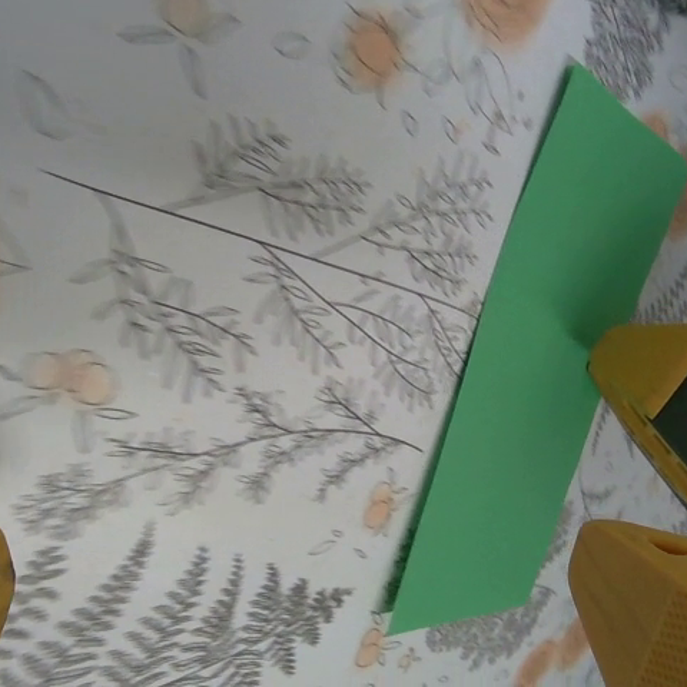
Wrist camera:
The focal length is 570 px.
[INFO] the green paper sheet at (604, 186) left-right offset: 11.5cm to the right
[INFO] the green paper sheet at (604, 186) observed depth: 20.3cm
[INFO] vertical aim offset for the green paper sheet at (604, 186), gripper frame: 3.6cm up
